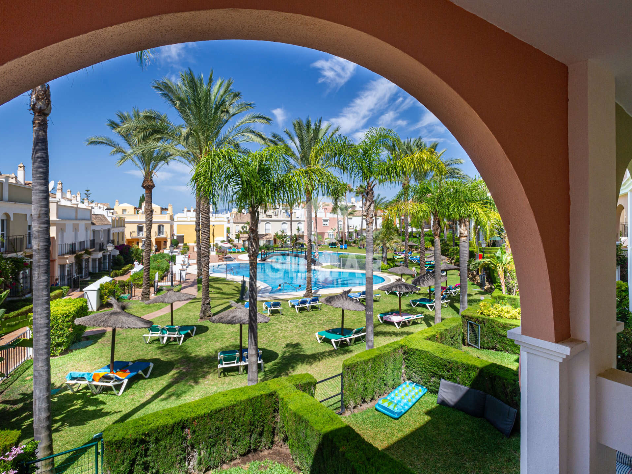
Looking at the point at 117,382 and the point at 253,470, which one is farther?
the point at 117,382

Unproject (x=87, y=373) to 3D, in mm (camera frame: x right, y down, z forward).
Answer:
(-6422, 3856, 9150)

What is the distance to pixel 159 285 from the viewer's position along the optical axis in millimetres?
24190

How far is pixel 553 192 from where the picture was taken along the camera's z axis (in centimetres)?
290

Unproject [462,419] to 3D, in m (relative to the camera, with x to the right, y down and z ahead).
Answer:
(3.57, 4.43, 7.61)

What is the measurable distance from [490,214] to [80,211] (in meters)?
34.8

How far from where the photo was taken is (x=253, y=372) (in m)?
8.03

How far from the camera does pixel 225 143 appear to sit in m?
16.2

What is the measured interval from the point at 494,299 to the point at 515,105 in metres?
15.3

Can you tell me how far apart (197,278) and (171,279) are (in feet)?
6.16

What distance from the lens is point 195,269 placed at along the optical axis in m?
33.1

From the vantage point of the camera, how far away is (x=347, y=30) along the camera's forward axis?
6.74ft

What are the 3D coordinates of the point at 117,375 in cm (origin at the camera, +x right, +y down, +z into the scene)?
(-558, 392, 913)

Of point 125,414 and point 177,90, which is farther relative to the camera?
point 177,90

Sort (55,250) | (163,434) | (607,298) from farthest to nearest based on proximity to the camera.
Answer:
1. (55,250)
2. (163,434)
3. (607,298)

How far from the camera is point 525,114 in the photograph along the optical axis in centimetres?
272

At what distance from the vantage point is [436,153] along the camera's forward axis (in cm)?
1343

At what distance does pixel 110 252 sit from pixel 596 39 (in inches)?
1651

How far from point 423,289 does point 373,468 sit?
63.0 feet

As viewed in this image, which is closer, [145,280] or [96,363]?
[96,363]

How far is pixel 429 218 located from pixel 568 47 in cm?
1296

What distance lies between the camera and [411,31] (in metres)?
2.21

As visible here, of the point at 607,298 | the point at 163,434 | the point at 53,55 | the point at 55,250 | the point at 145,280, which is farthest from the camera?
the point at 55,250
